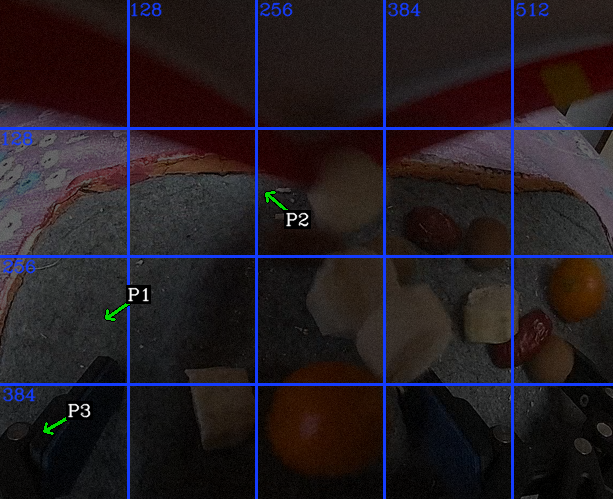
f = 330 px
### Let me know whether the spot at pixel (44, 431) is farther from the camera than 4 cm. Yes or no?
yes

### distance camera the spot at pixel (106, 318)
about 11.2 cm

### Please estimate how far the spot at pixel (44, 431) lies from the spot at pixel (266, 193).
about 13.7 cm

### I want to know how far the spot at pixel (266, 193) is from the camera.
about 16.1 cm

